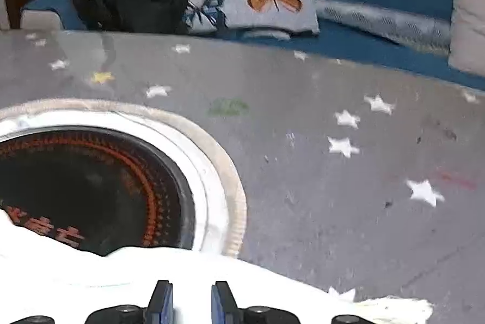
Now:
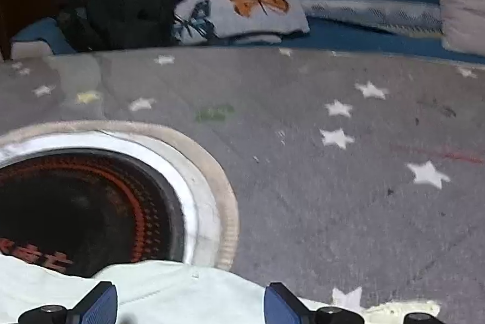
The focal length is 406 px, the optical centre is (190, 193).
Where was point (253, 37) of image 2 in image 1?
[263, 32]
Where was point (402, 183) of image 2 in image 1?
[400, 198]
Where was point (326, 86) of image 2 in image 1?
[337, 95]
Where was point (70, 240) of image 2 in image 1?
[83, 217]
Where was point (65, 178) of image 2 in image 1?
[79, 155]
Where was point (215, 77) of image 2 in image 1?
[230, 72]
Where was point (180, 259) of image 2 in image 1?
[190, 247]
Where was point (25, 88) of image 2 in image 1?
[40, 60]
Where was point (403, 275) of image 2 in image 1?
[393, 282]
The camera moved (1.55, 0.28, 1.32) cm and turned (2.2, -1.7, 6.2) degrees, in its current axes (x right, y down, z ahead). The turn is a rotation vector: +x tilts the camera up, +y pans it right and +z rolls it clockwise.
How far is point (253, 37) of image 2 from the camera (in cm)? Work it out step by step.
Same point in image 1: (263, 32)
Lens distortion: too large to triangulate
Estimated depth ~ 139.2 cm
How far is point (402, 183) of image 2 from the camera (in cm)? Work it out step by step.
Same point in image 1: (400, 198)
Lens distortion: too large to triangulate
Estimated depth ~ 23.0 cm
